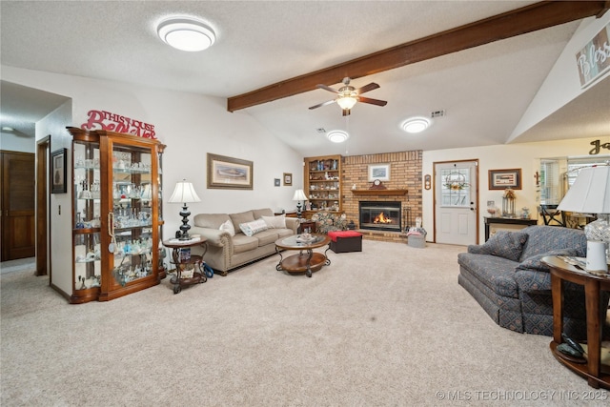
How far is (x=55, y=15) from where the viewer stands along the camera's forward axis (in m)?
1.92

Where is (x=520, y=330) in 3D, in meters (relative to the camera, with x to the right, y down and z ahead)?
(1.90, 1.12, 2.07)

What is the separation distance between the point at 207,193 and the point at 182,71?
2.11 m

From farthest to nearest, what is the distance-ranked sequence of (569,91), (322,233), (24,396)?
1. (322,233)
2. (569,91)
3. (24,396)

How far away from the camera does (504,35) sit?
8.14 feet

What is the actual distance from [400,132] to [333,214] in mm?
2806

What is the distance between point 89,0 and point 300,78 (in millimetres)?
2494

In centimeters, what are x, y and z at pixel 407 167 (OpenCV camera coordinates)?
(275, -97, 632)

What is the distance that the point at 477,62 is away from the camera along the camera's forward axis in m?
3.27

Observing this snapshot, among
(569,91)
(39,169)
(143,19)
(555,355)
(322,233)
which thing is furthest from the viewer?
(322,233)

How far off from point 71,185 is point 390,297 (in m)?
4.05

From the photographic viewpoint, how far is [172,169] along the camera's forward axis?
12.8 ft

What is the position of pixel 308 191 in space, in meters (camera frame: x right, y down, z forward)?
(0.11, -0.40, 7.54)

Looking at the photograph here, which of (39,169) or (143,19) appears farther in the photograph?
(39,169)

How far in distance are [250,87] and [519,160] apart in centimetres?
589

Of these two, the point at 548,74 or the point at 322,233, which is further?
the point at 322,233

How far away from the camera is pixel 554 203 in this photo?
198 inches

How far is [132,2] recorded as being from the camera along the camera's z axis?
1880mm

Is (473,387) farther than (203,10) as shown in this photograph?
No

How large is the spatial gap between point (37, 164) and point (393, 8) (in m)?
5.26

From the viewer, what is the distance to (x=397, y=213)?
6488mm

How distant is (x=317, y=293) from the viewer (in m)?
2.96

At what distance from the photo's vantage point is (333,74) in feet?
11.2
